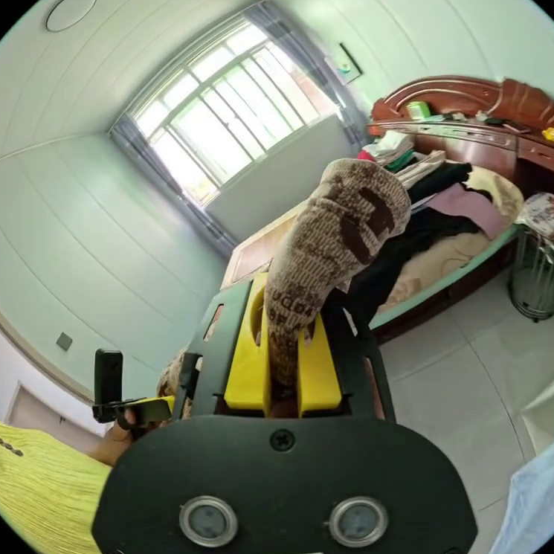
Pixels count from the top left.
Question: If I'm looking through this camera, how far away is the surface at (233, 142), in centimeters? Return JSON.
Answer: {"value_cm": 231.2}

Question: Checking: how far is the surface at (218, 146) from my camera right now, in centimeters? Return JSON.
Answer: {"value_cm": 233.2}

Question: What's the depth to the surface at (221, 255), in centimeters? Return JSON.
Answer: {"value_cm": 302.5}

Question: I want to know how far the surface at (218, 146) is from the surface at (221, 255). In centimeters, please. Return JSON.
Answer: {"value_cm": 152.4}

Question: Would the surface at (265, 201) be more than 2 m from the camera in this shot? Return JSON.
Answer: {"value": true}

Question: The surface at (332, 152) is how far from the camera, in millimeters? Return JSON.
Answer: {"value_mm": 2335}

